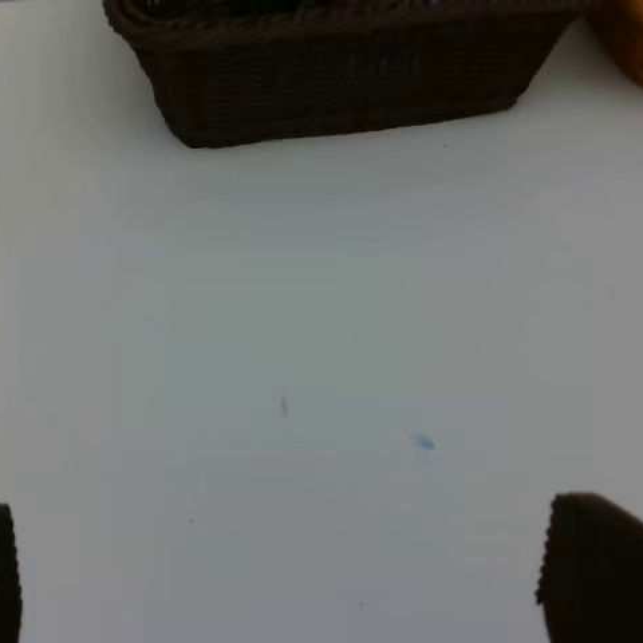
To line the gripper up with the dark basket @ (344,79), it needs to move 0.054 m to the right.
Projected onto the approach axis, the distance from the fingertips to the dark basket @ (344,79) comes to 0.430 m.
